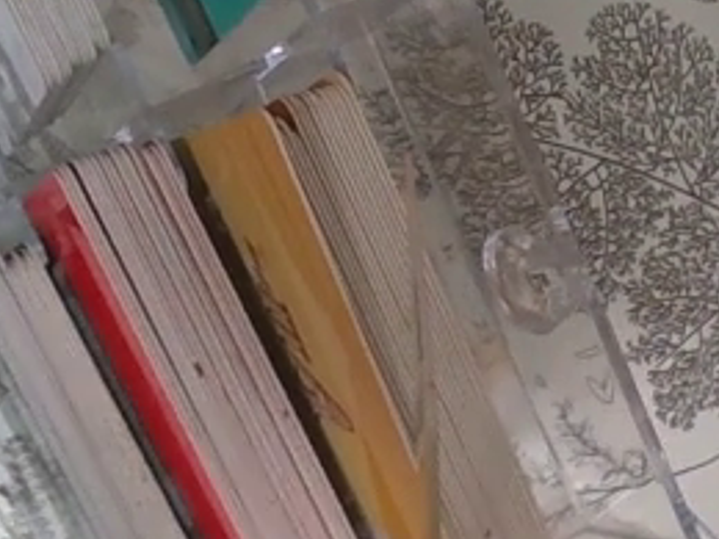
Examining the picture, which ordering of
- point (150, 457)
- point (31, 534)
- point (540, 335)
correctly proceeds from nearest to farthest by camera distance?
point (150, 457) < point (31, 534) < point (540, 335)

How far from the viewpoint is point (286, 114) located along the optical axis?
0.500ft

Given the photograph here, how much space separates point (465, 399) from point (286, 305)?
0.031 m

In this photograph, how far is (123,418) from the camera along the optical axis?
0.198m

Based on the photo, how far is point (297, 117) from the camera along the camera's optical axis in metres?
0.151

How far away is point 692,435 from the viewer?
0.275 meters

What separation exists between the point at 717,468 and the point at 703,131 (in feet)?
0.289

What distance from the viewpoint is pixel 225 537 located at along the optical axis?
17.8cm

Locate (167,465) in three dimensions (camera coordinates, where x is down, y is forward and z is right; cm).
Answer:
(3.5, 19.0, -3.4)

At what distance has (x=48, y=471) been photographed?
23.7 cm

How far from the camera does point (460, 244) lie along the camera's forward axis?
10.26 inches

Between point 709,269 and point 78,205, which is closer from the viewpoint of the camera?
point 78,205

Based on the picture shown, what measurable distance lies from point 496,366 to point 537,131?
5.8 cm

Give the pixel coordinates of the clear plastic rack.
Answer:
[576,385]

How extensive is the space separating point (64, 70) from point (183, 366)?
0.048 metres

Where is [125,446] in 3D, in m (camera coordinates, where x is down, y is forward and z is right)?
(0.031, 0.187, -0.040)

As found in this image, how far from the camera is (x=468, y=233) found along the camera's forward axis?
261 millimetres

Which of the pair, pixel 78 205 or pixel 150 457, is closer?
pixel 78 205
